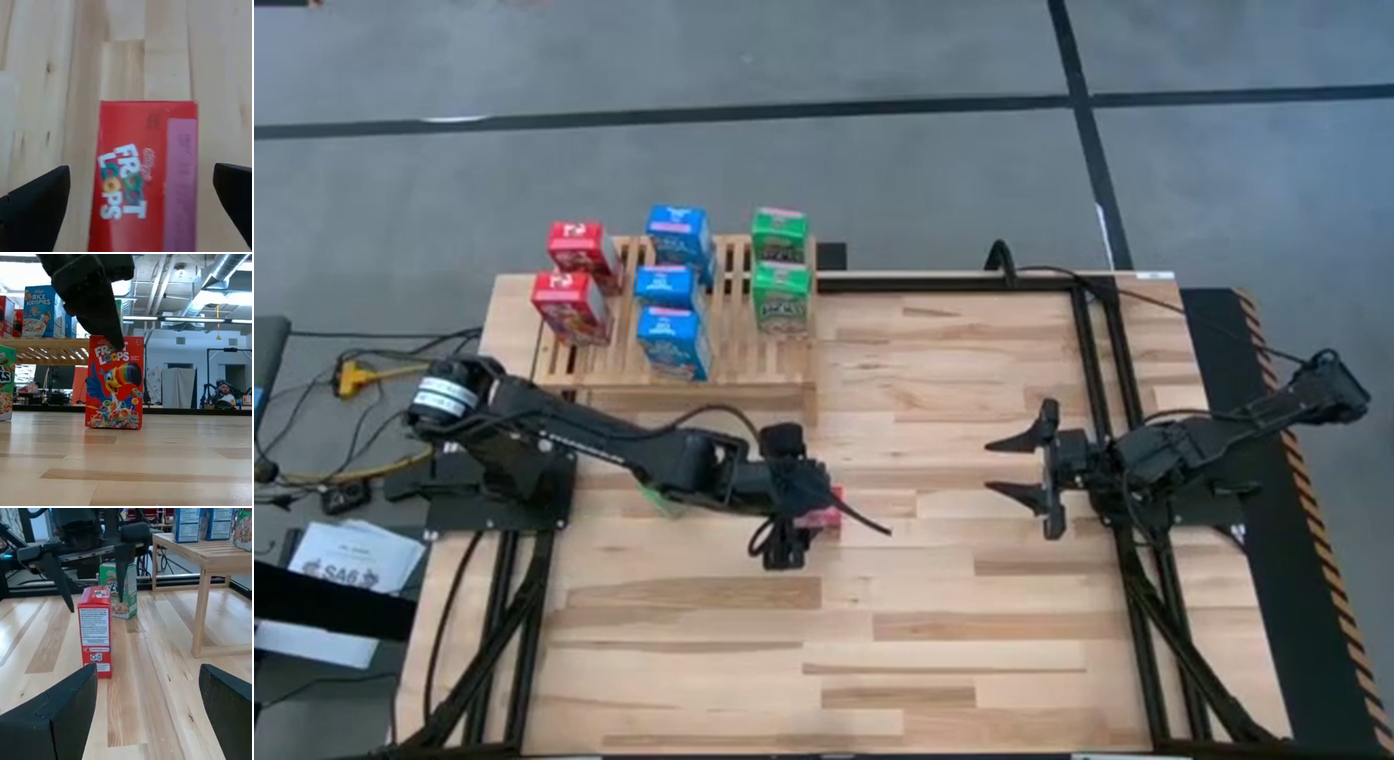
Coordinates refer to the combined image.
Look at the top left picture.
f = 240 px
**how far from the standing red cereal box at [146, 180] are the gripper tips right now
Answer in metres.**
0.019 m

